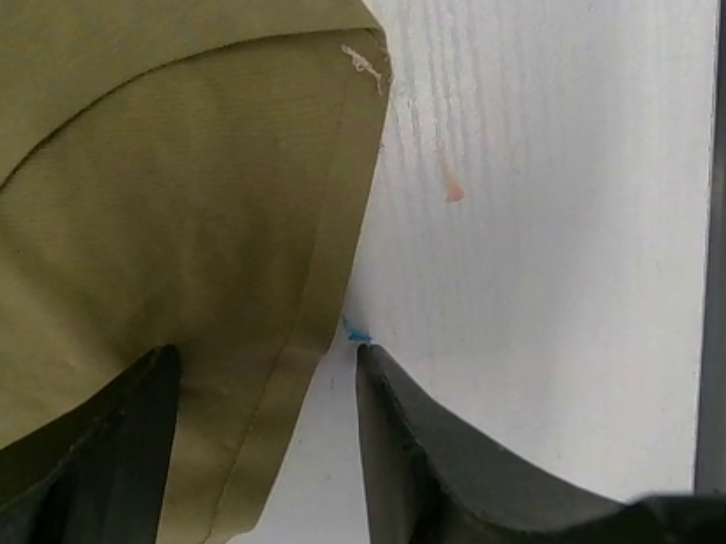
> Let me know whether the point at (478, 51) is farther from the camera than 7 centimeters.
Yes.
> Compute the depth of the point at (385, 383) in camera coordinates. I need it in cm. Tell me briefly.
From where the picture was taken, the point at (385, 383) is about 11.7 centimeters away.
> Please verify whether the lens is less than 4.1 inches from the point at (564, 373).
No.
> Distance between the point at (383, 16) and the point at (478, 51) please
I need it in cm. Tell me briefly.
The point at (478, 51) lies at a distance from the point at (383, 16) of about 2.0 centimeters.
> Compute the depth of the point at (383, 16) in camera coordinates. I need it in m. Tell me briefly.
In camera coordinates, the point at (383, 16) has a depth of 0.125 meters.
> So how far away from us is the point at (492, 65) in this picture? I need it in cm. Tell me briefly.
The point at (492, 65) appears at a camera distance of 13.2 centimeters.
